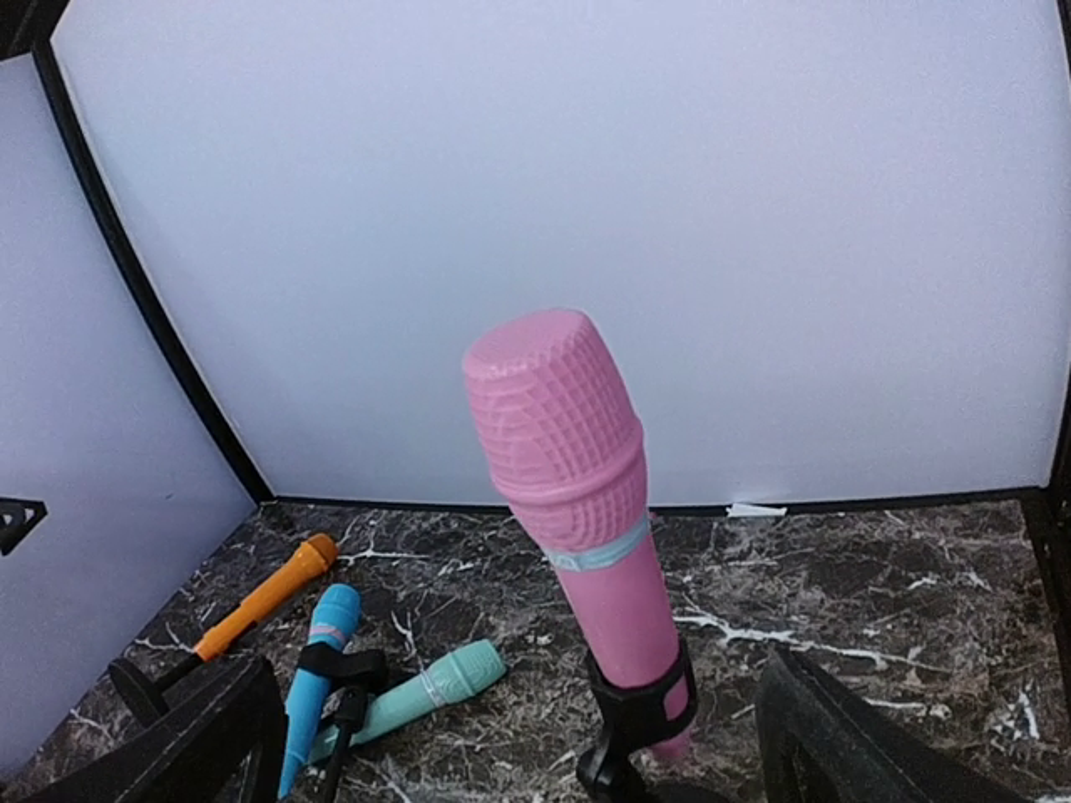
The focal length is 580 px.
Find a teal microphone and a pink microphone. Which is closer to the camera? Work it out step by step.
Teal microphone: pixel (474, 668), depth ≈ 45.3 cm
Pink microphone: pixel (559, 430), depth ≈ 13.9 cm
Compare the depths: 13.9 < 45.3
Closer: pink microphone
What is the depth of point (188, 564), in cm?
85.8
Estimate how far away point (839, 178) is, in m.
0.374
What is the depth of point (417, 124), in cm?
49.3
